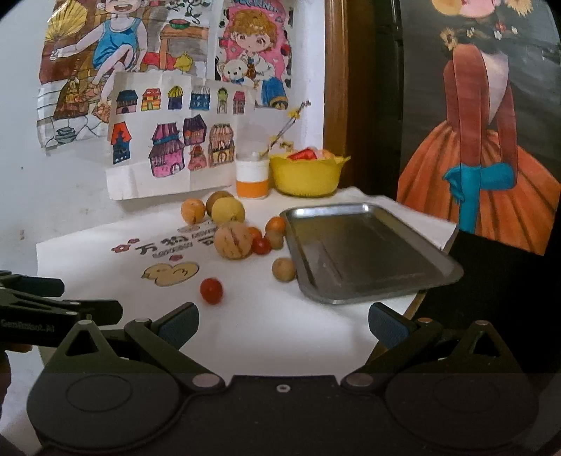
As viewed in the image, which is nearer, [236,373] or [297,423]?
[297,423]

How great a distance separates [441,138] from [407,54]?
1.046 feet

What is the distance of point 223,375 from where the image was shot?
0.166m

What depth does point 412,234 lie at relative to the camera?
0.375 meters

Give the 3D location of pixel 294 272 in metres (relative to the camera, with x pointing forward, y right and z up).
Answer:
(0.288, 0.012, -0.032)

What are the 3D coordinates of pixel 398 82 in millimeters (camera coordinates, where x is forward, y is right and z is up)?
(711, 391, 548)

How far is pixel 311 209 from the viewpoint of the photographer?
50.8cm

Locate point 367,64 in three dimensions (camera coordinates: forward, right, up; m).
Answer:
(0.687, 0.279, 0.591)

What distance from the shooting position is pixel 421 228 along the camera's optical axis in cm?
46.7

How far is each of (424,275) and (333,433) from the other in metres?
0.302

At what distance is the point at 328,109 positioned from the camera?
703 millimetres

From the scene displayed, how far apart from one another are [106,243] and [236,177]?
36.8 cm

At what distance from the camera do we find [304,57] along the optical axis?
667 mm

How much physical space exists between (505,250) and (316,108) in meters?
0.784

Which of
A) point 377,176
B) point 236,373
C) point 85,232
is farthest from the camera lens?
point 377,176

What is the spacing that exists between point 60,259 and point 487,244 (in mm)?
1101

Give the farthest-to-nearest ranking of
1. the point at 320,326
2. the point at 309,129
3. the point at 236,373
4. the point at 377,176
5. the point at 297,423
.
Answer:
the point at 377,176 → the point at 309,129 → the point at 320,326 → the point at 236,373 → the point at 297,423

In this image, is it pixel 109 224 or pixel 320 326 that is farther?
pixel 109 224

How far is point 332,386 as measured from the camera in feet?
0.177

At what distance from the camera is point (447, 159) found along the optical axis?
70.0 centimetres

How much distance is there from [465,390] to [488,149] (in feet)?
2.868

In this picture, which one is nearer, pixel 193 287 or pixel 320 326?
pixel 320 326

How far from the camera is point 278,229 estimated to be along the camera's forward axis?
39.1 cm
